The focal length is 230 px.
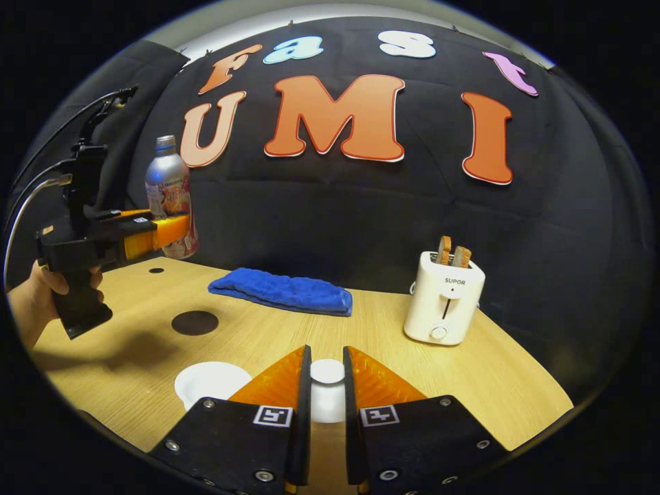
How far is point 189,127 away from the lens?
0.59m

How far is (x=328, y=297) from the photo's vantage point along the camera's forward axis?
1.660ft

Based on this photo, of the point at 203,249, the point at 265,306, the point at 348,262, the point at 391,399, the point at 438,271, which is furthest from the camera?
the point at 203,249

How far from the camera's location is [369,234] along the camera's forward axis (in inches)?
22.10

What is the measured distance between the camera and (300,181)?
555 mm

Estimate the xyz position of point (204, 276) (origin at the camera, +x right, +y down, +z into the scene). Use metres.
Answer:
(-0.391, 0.101, 0.602)

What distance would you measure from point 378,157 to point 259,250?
1.457ft

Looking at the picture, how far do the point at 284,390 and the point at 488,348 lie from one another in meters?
0.43

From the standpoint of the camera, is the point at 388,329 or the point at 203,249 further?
the point at 203,249

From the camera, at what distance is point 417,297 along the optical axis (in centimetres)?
37.7

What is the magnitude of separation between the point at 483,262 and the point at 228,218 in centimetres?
76.2

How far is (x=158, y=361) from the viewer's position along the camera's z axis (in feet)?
0.71

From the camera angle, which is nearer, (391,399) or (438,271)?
(391,399)

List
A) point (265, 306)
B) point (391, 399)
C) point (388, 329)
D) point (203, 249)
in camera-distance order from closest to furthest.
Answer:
point (391, 399)
point (388, 329)
point (265, 306)
point (203, 249)

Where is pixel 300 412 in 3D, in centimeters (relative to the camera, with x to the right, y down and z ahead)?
(-1.2, 8.3, 7.1)

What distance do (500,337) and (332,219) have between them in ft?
1.76

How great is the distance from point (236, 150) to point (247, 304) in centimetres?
50.6

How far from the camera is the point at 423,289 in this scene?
1.194 ft

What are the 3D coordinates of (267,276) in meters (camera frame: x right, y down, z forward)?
(-0.177, 0.091, 0.597)

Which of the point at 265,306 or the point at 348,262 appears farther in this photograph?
the point at 348,262

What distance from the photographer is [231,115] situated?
0.54 meters

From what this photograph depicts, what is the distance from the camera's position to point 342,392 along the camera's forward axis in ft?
0.32

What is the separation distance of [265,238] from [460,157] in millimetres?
587
